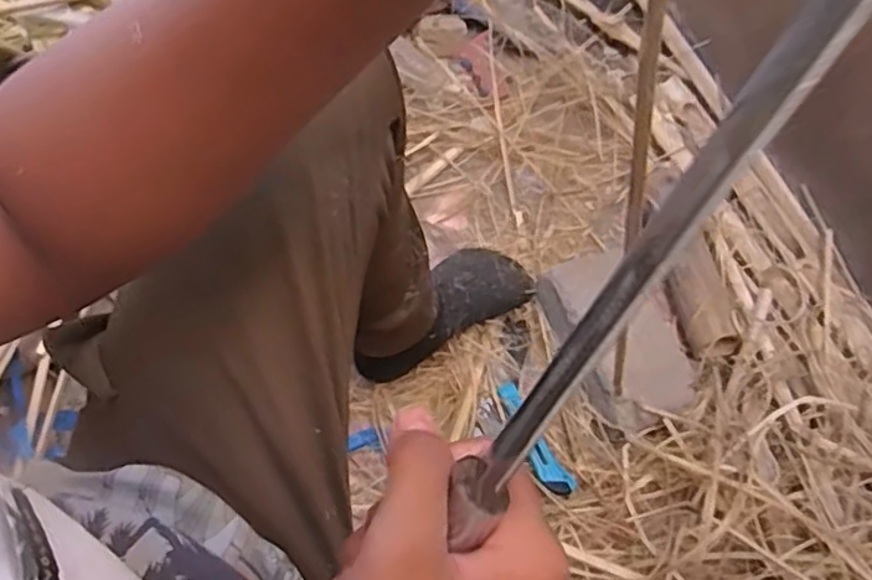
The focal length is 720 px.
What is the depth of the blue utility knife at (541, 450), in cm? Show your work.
Edges: (498, 388), (567, 497)
Actual span across the view: about 14.0 cm
Apparent span = sqrt((567 - 498)^2 + (497 - 388)^2) = 129 px
Depth = focal length * actual span / apparent span = 720 * 14.0 / 129 = 78.1 cm
